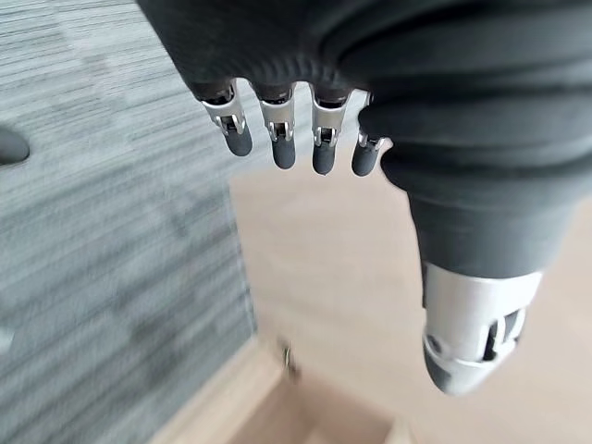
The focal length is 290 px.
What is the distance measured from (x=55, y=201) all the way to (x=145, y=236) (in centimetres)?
15.4

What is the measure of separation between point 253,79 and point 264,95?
53mm

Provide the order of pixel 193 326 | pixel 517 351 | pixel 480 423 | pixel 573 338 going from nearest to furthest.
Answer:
pixel 573 338
pixel 517 351
pixel 480 423
pixel 193 326

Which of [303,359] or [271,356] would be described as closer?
[303,359]

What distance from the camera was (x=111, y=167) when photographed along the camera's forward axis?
55.2cm

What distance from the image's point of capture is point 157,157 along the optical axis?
609 mm

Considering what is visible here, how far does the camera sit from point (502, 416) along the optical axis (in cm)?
33.0

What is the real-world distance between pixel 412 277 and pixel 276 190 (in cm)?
27.4

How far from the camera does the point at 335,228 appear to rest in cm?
44.0

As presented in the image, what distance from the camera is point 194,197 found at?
667 mm

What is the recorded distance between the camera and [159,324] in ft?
2.025

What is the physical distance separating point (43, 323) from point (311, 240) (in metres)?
0.472

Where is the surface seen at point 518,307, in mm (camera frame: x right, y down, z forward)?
(49, 16, 66)

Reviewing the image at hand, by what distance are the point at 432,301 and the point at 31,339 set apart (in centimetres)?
64.3

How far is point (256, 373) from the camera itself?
695 millimetres

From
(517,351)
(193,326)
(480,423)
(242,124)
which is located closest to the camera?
(242,124)

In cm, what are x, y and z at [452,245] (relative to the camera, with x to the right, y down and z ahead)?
(3.3, 0.1, 6.3)

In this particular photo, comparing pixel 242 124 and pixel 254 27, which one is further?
pixel 242 124

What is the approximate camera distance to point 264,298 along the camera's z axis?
61.0 cm

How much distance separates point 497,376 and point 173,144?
2.269 ft

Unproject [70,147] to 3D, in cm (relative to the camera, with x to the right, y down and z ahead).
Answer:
(-40.9, -16.1, 50.7)

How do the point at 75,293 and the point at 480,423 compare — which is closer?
the point at 480,423

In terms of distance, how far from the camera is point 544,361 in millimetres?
292
